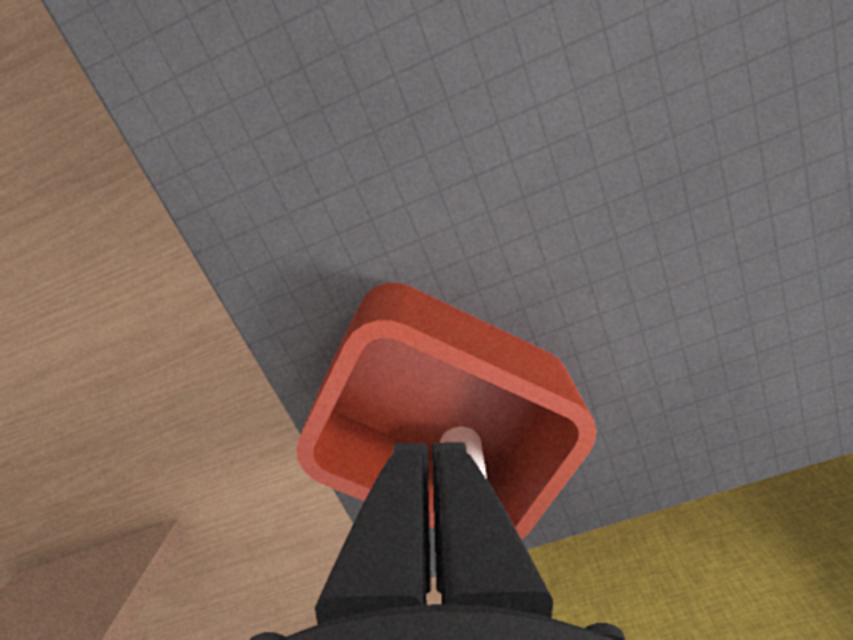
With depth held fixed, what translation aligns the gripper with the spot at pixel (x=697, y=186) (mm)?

Right: 96mm, up: 48mm

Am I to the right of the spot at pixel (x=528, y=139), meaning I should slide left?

No

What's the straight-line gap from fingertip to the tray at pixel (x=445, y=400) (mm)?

Approximately 100mm

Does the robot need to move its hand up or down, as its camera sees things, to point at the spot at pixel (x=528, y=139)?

Up

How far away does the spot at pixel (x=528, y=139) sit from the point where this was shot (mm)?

Approximately 172mm

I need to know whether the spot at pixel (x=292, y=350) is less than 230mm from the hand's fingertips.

Yes

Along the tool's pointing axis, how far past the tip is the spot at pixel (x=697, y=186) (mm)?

Approximately 95mm

